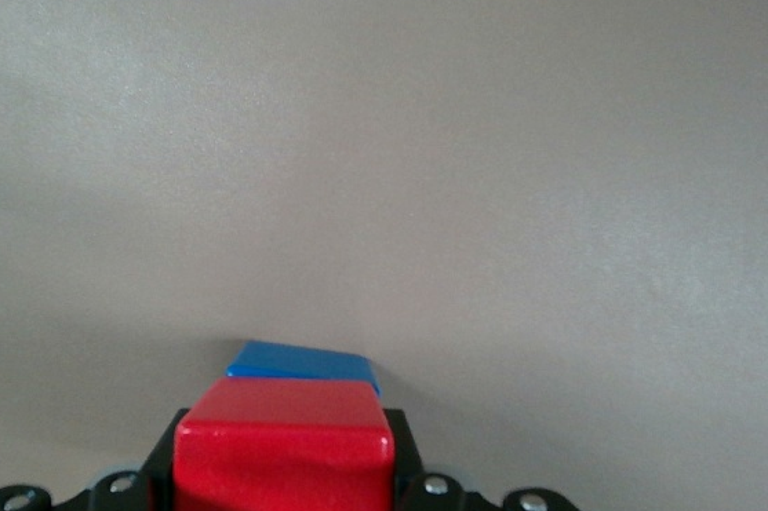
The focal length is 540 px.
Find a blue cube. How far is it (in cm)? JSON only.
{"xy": [302, 364], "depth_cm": 19.5}
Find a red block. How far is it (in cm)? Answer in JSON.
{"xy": [281, 478], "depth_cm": 12.2}
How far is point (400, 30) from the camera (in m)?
0.215
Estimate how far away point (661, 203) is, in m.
0.219
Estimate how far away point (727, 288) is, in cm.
22.0
